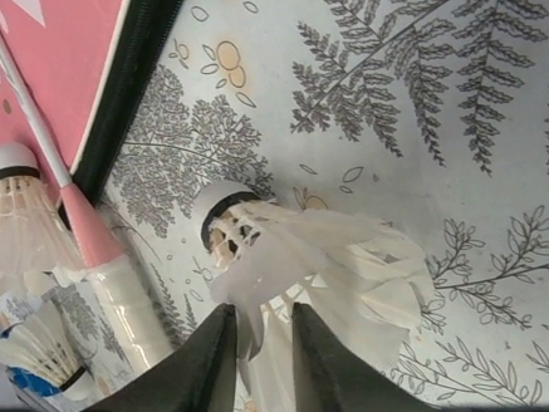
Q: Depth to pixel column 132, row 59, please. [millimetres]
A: I'd estimate 212 millimetres.
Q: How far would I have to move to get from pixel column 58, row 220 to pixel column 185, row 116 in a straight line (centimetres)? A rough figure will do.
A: It's about 12 centimetres.
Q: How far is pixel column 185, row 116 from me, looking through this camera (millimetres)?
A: That's 217 millimetres.
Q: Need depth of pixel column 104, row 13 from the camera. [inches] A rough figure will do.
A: About 8 inches from the camera.
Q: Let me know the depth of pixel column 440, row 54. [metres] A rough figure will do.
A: Maybe 0.13 metres.
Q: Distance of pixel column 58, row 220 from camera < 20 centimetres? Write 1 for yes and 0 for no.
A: 0
